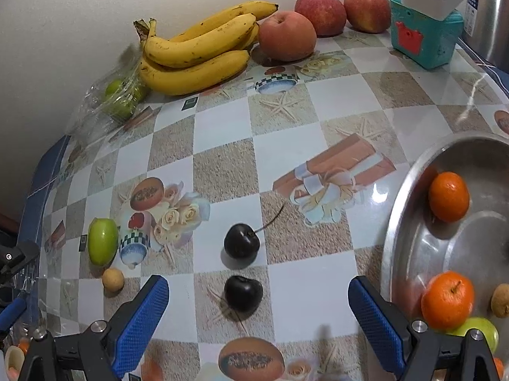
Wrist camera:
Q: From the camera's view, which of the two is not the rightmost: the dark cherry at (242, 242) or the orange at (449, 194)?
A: The dark cherry.
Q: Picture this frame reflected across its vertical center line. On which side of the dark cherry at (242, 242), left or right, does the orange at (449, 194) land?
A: Left.
